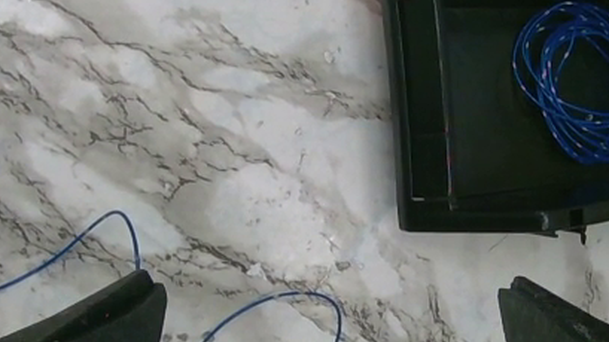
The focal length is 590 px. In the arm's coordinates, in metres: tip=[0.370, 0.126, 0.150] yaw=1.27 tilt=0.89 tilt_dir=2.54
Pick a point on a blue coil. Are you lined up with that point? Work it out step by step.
Blue coil: at (590, 136)
Where the gripper would land if it went straight down: (243, 251)
Offset right in the image ~ 0.190 m
Offset up in the image ~ 0.056 m
Image right, in the arm's axes = (cos(yaw), sin(yaw)) = (cos(1.27), sin(1.27)) = (0.296, 0.955)
Image up, in the arm's axes = (-sin(yaw), cos(yaw)) = (-0.955, 0.296)
Move = offset right * image right + offset up * image up = 0.190 * (0.296, 0.955) + 0.056 * (-0.955, 0.296) = (0.003, 0.198) m
Goal = tip + move = (0.370, 0.126) + (0.003, 0.198) = (0.373, 0.324) m
Distance to move = sqrt(0.003**2 + 0.198**2) = 0.198 m
Lined up (within 0.02 m)? 0.198 >= 0.02, so no
